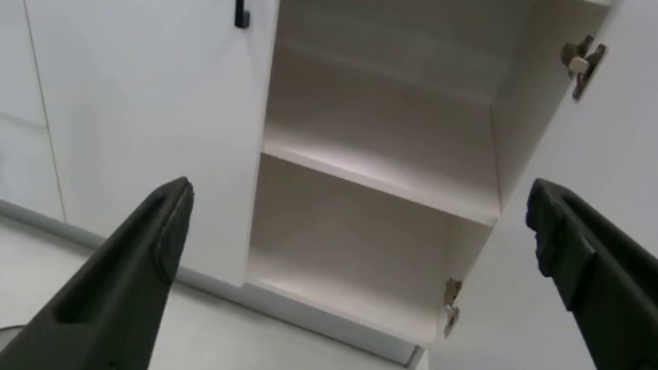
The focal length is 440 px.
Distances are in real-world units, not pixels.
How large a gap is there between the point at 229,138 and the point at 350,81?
1.279 ft

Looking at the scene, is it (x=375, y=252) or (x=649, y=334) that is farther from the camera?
(x=375, y=252)

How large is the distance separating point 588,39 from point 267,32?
1.253 feet

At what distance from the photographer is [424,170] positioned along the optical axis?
2.257ft

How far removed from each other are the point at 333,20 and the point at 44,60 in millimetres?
598

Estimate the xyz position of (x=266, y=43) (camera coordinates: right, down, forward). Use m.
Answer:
(-0.082, -0.184, 0.576)

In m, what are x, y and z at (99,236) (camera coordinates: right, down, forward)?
(-0.483, 0.109, 0.917)

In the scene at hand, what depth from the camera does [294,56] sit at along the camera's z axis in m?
1.011

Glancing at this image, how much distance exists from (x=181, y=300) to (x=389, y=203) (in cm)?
50.4

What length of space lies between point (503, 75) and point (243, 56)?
2.079 feet

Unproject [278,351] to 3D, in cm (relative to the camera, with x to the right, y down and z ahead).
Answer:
(-9.9, 32.2, 83.3)

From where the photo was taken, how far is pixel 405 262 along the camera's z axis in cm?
90.0

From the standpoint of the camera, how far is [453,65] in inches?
39.73

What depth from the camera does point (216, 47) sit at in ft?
1.979

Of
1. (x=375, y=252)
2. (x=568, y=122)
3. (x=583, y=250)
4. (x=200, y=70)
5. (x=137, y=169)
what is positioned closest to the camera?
(x=583, y=250)

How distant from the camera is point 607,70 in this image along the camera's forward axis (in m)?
0.448

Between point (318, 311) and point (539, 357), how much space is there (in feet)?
1.589

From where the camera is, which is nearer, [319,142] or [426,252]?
[319,142]

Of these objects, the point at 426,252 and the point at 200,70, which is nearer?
the point at 200,70

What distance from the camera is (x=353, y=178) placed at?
65.0cm

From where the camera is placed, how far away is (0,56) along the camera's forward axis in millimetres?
724

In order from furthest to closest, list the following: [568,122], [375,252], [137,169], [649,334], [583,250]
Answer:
[375,252]
[137,169]
[568,122]
[583,250]
[649,334]

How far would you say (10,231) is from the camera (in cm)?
96.3
